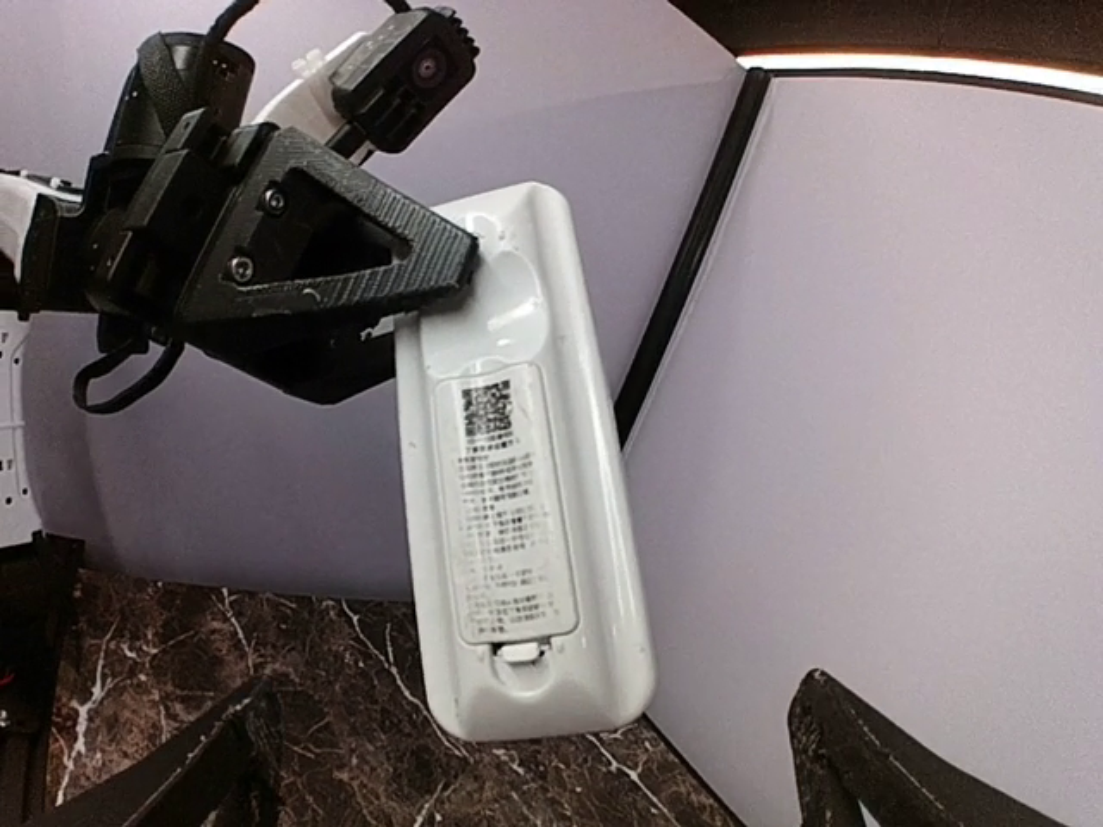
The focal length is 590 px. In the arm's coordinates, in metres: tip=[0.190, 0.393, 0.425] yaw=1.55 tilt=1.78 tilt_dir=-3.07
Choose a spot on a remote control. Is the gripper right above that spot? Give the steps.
Remote control: at (519, 500)
Going straight down, the gripper lands: below the picture
Gap right in the picture ≈ -0.015 m
Gap up in the picture ≈ 0.031 m
Picture right, in the arm's axes = (cos(yaw), sin(yaw)) = (cos(1.55), sin(1.55)) = (0.021, 1.000)
Picture up, in the arm's axes = (-sin(yaw), cos(yaw)) = (-1.000, 0.021)
Move = gap right * picture right + gap up * picture up = -0.015 * (0.021, 1.000) + 0.031 * (-1.000, 0.021) = (-0.031, -0.014) m
Target = tip + move = (0.190, 0.393) + (-0.031, -0.014) = (0.159, 0.379) m
Length of the move = sqrt((-0.031)^2 + (-0.014)^2) = 0.034 m
Lined up (within 0.02 m)? 0.034 >= 0.02, so no
